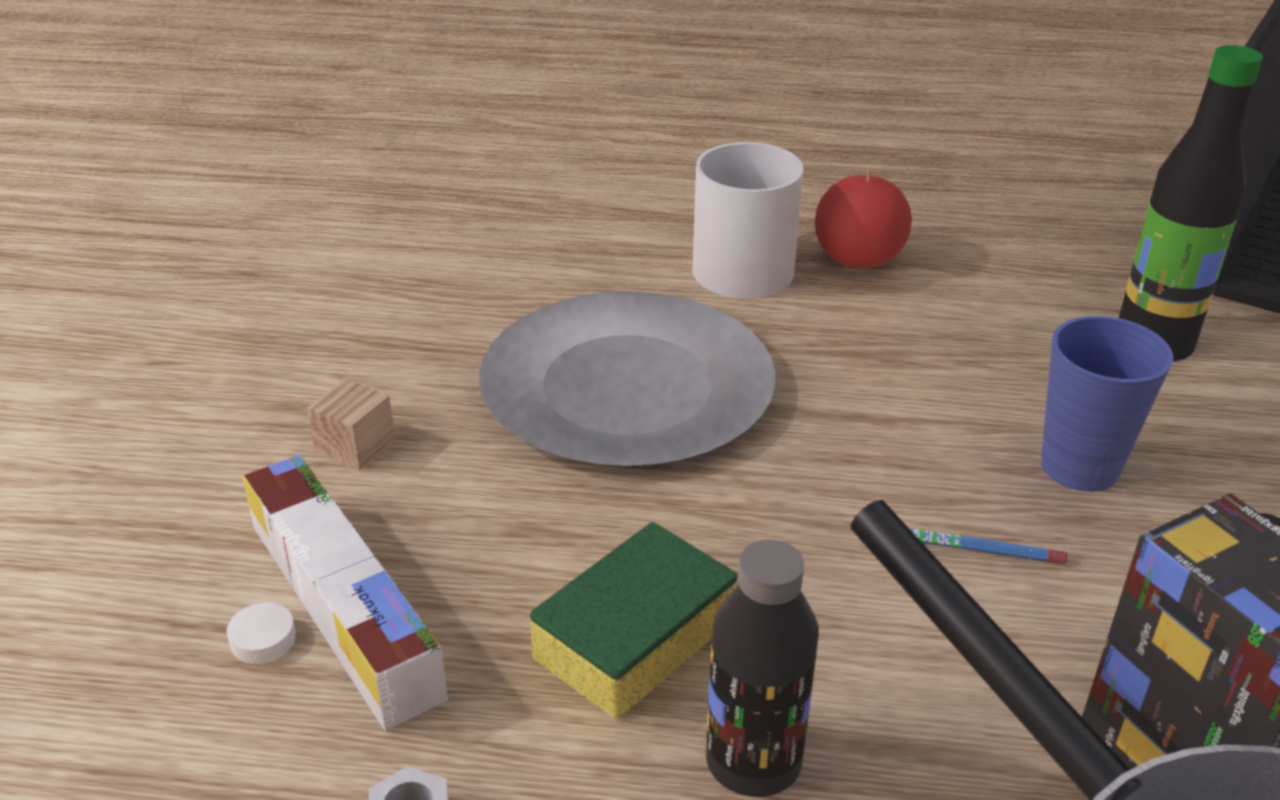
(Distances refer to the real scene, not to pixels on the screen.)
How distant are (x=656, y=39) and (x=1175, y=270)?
73.5 centimetres

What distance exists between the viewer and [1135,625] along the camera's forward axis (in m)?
0.638

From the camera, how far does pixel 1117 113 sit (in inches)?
52.81

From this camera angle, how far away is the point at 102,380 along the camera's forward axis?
960 millimetres

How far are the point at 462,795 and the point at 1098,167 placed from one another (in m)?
0.886

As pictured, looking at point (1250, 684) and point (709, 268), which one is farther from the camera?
point (709, 268)

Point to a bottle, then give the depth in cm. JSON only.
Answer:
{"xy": [1194, 209], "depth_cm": 91.2}

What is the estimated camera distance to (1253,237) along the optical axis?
1.113 m

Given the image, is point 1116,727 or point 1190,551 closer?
point 1190,551

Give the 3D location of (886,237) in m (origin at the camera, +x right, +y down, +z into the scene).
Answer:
(0.198, -0.131, 1.050)

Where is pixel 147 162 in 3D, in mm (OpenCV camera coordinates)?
(-468, -226, 1240)

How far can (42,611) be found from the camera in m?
0.775

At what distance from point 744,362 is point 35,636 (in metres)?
0.503

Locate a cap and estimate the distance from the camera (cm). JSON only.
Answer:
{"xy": [261, 633], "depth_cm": 74.6}

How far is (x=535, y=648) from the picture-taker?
0.738 m

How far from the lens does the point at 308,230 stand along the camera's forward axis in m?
1.139

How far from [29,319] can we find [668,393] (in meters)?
0.509

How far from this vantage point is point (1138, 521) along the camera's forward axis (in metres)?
0.844

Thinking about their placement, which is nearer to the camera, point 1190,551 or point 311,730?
point 1190,551
